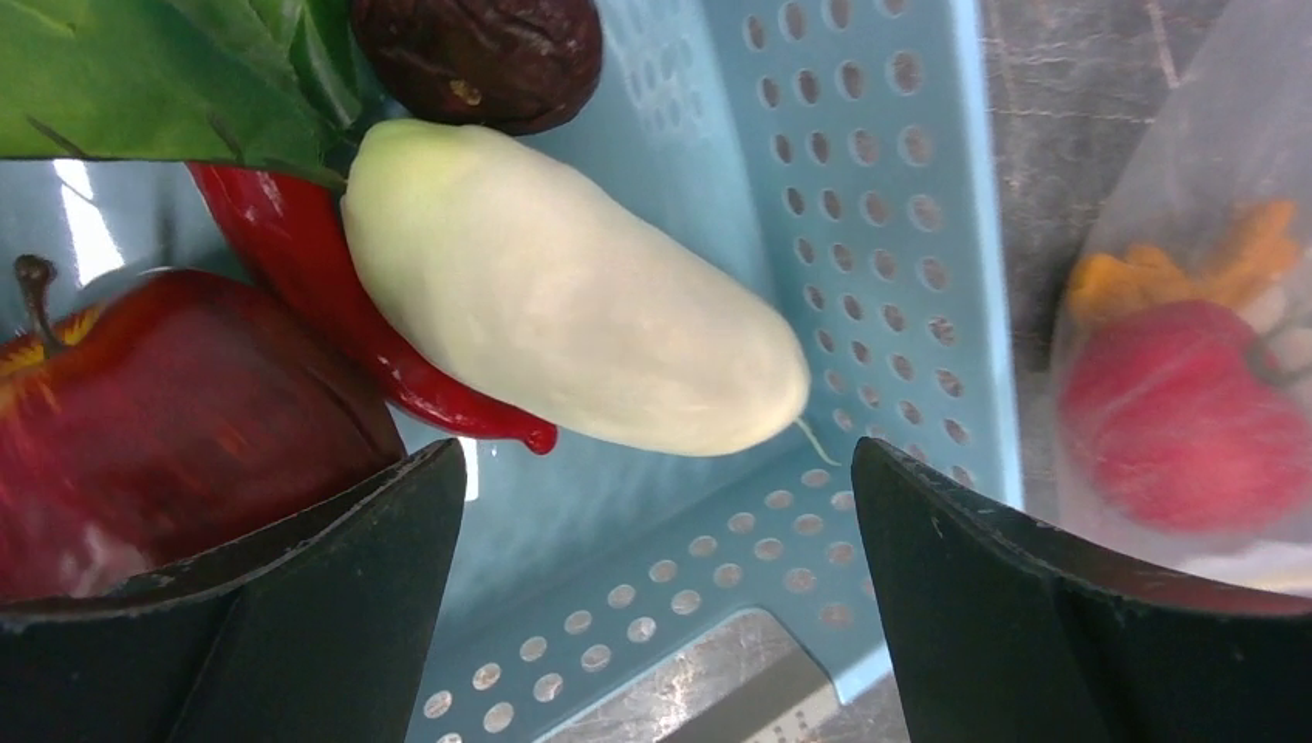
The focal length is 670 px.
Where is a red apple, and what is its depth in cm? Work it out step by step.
Location: (1187, 434)
Endpoints: (1118, 322), (1244, 531)
Span in the image = √((1244 − 1118)² + (531 − 322)²) = 244 px
True span ≈ 7.9 cm
Distance from the camera = focal length × true span ÷ span in the image = 670 × 7.9 ÷ 244 = 21.7 cm
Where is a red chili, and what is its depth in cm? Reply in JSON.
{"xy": [276, 209], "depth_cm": 12.7}
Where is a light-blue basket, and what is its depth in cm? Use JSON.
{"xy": [780, 127], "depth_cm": 17.2}
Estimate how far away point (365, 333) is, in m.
0.139
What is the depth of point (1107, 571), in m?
0.078
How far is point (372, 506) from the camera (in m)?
0.104
